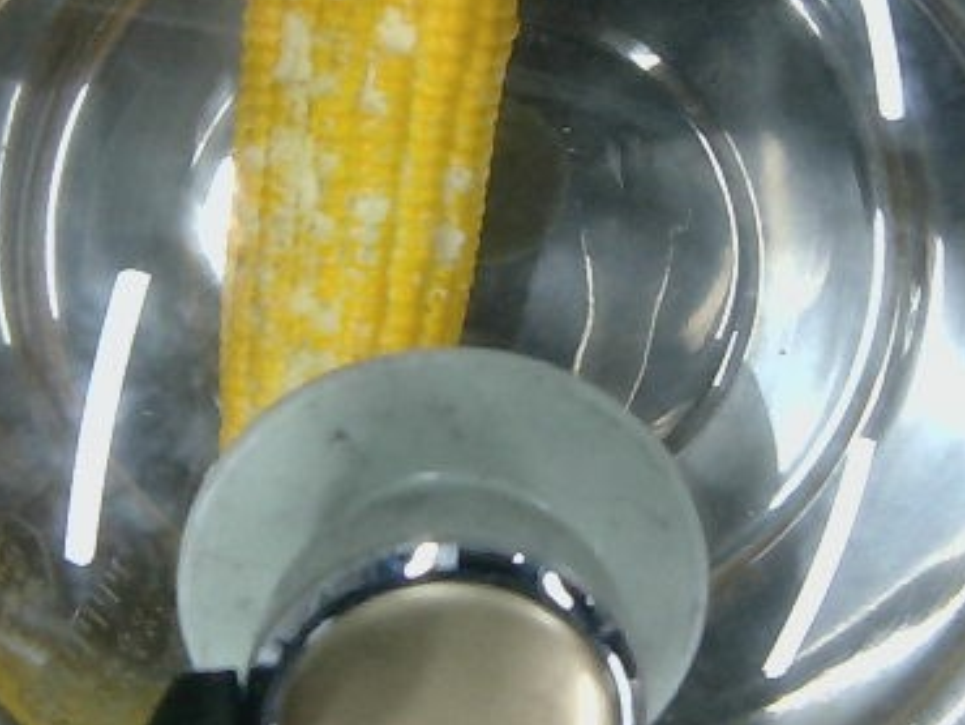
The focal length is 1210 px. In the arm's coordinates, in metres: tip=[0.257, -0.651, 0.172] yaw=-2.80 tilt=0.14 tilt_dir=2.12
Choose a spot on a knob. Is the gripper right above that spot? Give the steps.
Knob: pixel (444, 718)
Going straight down, the gripper lands at: (605, 687)
Error right in the picture ≈ -0.021 m
Error up in the picture ≈ 0.011 m, ignoring height (the point only appears below the landing spot because of the viewpoint)
Picture right, in the arm's axes = (cos(yaw), sin(yaw)) = (cos(-2.80), sin(-2.80)) = (-0.942, -0.335)
Picture up, in the arm's axes = (-sin(yaw), cos(yaw)) = (0.335, -0.942)
Move = error right × picture right + error up × picture up = -0.021 × (-0.942, -0.335) + 0.011 × (0.335, -0.942) = (0.023, -0.003) m
Goal = tip + move = (0.257, -0.651) + (0.023, -0.003) = (0.280, -0.654) m
Length of the move = √(0.023² + (-0.003)²) = 0.023 m
Lined up (within 0.02 m)? 0.023 ≥ 0.02, so no
